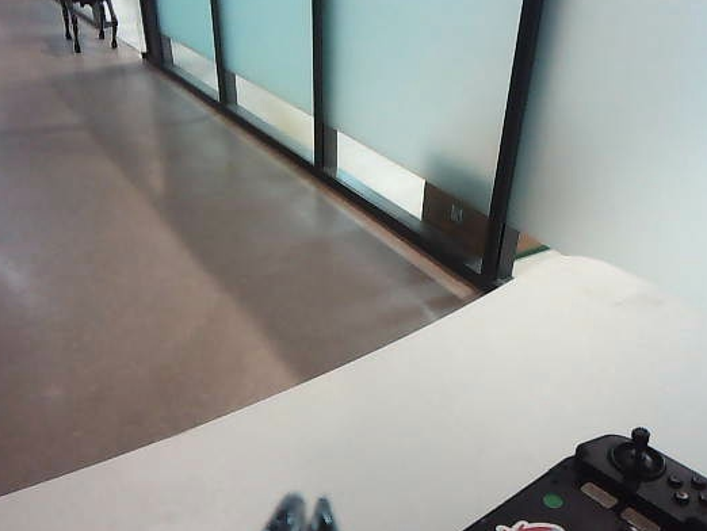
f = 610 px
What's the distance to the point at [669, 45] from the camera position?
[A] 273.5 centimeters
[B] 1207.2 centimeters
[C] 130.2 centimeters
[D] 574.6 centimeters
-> C
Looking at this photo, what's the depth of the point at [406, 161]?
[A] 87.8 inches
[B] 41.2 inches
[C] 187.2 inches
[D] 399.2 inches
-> A
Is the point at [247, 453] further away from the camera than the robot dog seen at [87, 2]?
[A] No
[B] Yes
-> A
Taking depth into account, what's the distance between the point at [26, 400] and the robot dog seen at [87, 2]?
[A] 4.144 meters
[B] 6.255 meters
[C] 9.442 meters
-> A
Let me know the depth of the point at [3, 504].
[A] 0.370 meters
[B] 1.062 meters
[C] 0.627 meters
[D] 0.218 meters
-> A
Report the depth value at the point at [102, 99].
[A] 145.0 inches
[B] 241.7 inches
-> A
